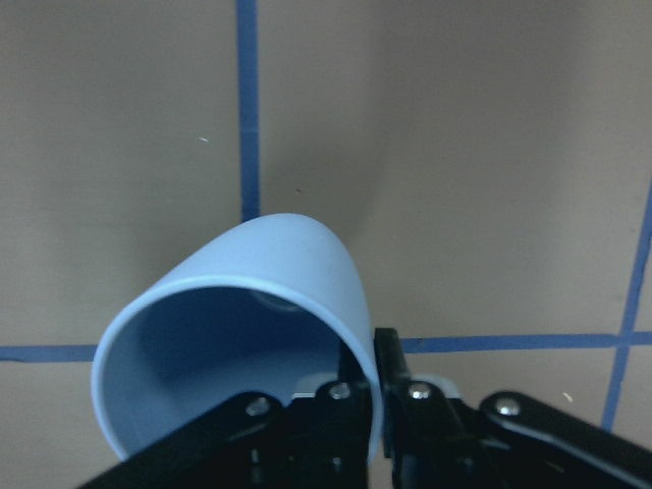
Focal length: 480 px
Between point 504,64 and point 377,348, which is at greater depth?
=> point 504,64
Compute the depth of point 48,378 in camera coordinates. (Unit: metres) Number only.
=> 0.257
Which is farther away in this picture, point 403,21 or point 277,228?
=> point 403,21
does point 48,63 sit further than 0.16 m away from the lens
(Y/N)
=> Y
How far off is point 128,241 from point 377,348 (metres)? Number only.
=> 0.159
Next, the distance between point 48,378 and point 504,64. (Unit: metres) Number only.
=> 0.297
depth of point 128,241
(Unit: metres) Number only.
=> 0.245
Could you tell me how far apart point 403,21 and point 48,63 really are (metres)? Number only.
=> 0.170
